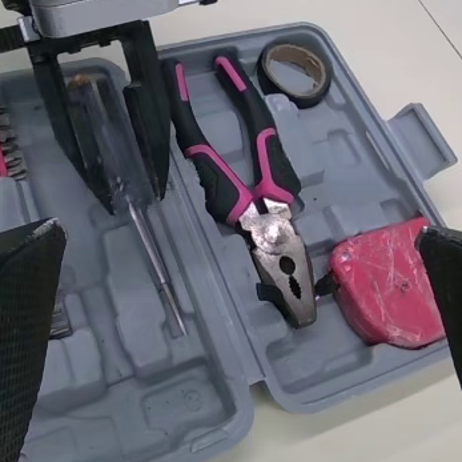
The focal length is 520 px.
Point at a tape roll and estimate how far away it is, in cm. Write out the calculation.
Location: (280, 55)
Endpoints: (260, 60), (328, 88)
Size in pixels = sqrt((328 - 260)^2 + (88 - 60)^2) = 74 px
Actual size ≈ 4.2 cm
Distance from the camera = focal length * actual size / size in pixels = 520 * 4.2 / 74 = 29.5 cm
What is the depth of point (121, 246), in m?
0.23
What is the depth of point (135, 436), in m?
0.20
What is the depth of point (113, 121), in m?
0.26
